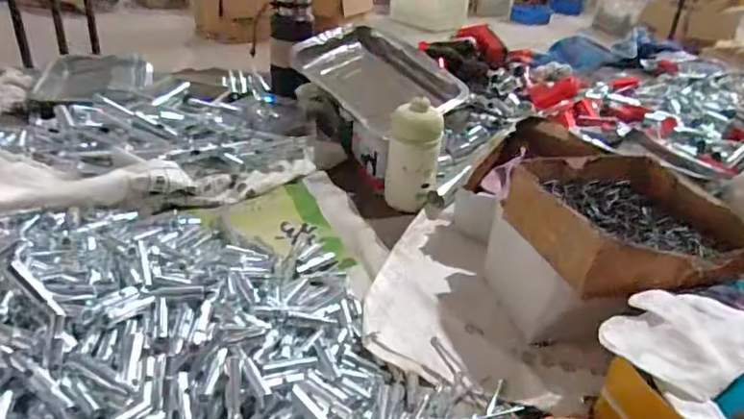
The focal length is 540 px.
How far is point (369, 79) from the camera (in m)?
0.830
